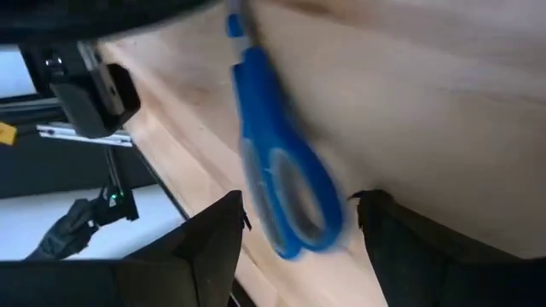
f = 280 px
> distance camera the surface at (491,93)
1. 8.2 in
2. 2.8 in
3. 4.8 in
2.
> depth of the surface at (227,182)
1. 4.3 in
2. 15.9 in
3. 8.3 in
3.
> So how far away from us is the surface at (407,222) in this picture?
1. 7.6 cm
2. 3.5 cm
1.
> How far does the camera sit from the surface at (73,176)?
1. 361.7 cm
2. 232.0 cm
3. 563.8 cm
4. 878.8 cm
2.
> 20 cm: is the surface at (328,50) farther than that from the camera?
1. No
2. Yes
1.
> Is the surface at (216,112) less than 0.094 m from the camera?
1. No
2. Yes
1.
